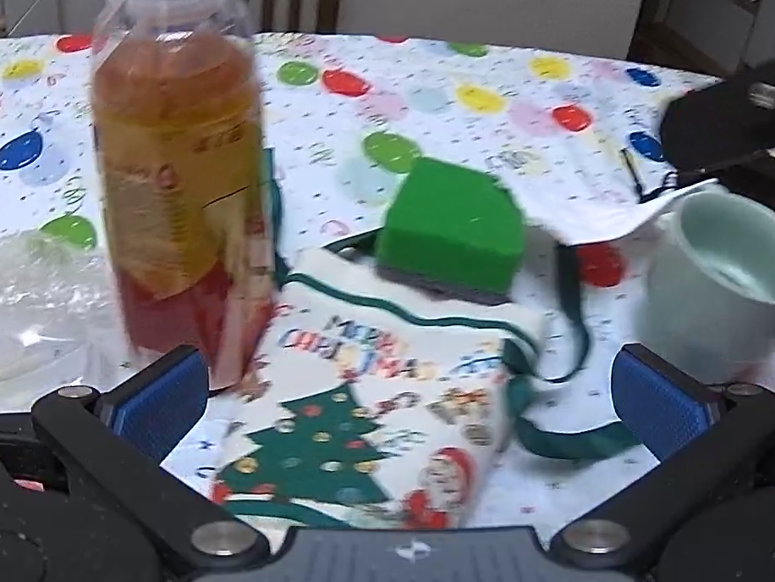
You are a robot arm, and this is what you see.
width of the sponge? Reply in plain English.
The sponge: about 66 millimeters.
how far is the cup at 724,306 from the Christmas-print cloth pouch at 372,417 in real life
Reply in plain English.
~161 millimeters
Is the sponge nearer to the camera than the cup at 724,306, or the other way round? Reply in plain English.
the cup
